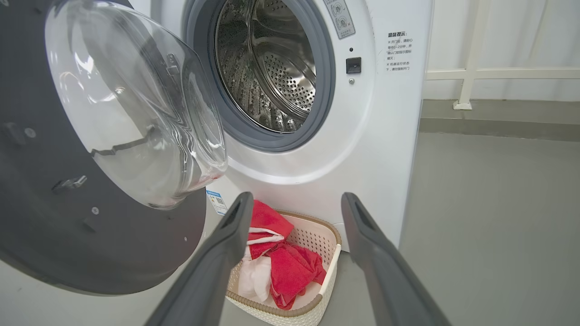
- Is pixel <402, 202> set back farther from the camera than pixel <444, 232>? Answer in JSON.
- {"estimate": false}
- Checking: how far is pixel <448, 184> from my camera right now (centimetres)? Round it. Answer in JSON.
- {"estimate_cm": 75}
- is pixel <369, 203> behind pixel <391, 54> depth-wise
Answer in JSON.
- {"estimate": true}
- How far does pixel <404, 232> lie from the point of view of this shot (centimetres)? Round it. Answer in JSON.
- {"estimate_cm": 62}
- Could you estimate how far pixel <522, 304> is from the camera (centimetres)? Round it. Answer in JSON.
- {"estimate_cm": 42}
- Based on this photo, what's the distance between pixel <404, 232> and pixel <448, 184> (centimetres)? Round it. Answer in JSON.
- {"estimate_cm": 29}
